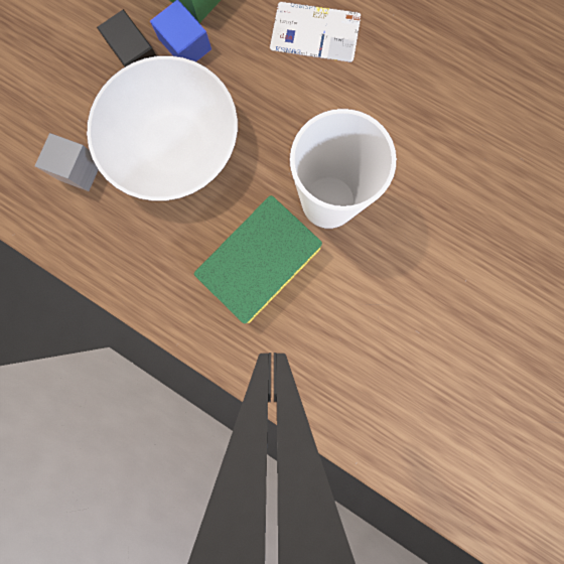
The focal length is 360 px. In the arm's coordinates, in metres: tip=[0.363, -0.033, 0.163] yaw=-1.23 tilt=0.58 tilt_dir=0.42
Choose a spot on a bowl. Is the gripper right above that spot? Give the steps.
Bowl: at (162, 128)
Spot straight below the gripper: (283, 333)
Offset right in the image: about -0.120 m
Offset up in the image: about 0.204 m
Image right, in the arm's axes = (cos(yaw), sin(yaw)) = (cos(-1.23), sin(-1.23)) = (0.334, -0.942)
Image up, in the arm's axes = (-sin(yaw), cos(yaw)) = (0.942, 0.334)
Move = offset right * image right + offset up * image up = -0.120 * (0.334, -0.942) + 0.204 * (0.942, 0.334) = (0.152, 0.181) m
New position = tip + move = (0.363, -0.033) + (0.152, 0.181) = (0.515, 0.148) m
Length of the move = sqrt(0.152^2 + 0.181^2) = 0.236 m
Lined up (within 0.02 m)? 0.236 >= 0.02, so no
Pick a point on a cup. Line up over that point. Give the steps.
Cup: at (340, 165)
Spot straight below the gripper: (283, 333)
Offset right in the image: about 0.054 m
Offset up in the image: about 0.152 m
Image right, in the arm's axes = (cos(yaw), sin(yaw)) = (cos(-1.23), sin(-1.23)) = (0.334, -0.942)
Image up, in the arm's axes = (-sin(yaw), cos(yaw)) = (0.942, 0.334)
Move = offset right * image right + offset up * image up = 0.054 * (0.334, -0.942) + 0.152 * (0.942, 0.334) = (0.161, 0.000) m
New position = tip + move = (0.363, -0.033) + (0.161, 0.000) = (0.524, -0.033) m
Length of the move = sqrt(0.161^2 + 0.000^2) = 0.161 m
Lined up already (within 0.02 m)? 0.161 >= 0.02, so no
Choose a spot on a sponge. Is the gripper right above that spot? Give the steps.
Sponge: at (258, 259)
Spot straight below the gripper: (283, 333)
Offset right in the image: about -0.022 m
Offset up in the image: about 0.067 m
Image right, in the arm's axes = (cos(yaw), sin(yaw)) = (cos(-1.23), sin(-1.23)) = (0.334, -0.942)
Image up, in the arm's axes = (-sin(yaw), cos(yaw)) = (0.942, 0.334)
Move = offset right * image right + offset up * image up = -0.022 * (0.334, -0.942) + 0.067 * (0.942, 0.334) = (0.056, 0.043) m
New position = tip + move = (0.363, -0.033) + (0.056, 0.043) = (0.419, 0.010) m
Length of the move = sqrt(0.056^2 + 0.043^2) = 0.071 m
Lined up (within 0.02 m)? 0.071 >= 0.02, so no
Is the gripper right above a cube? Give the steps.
Cube: at (67, 162)
Spot straight below the gripper: (283, 333)
Offset right in the image: about -0.194 m
Offset up in the image: about 0.156 m
Image right, in the arm's axes = (cos(yaw), sin(yaw)) = (cos(-1.23), sin(-1.23)) = (0.334, -0.942)
Image up, in the arm's axes = (-sin(yaw), cos(yaw)) = (0.942, 0.334)
Move = offset right * image right + offset up * image up = -0.194 * (0.334, -0.942) + 0.156 * (0.942, 0.334) = (0.082, 0.235) m
New position = tip + move = (0.363, -0.033) + (0.082, 0.235) = (0.445, 0.202) m
Length of the move = sqrt(0.082^2 + 0.235^2) = 0.249 m
Lined up (within 0.02 m)? 0.249 >= 0.02, so no
